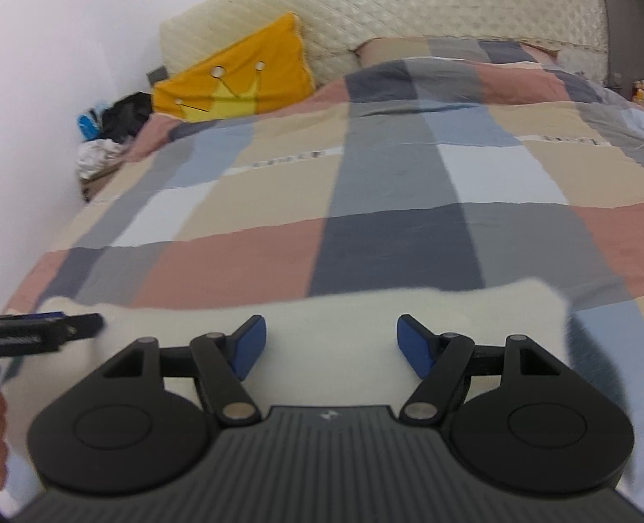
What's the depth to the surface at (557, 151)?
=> 395 millimeters.
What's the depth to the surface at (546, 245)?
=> 262 millimeters.
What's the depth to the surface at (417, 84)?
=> 622 millimeters.
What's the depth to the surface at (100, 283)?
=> 391 millimeters.
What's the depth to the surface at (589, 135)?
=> 414 millimeters.
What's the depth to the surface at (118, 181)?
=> 763 millimeters.
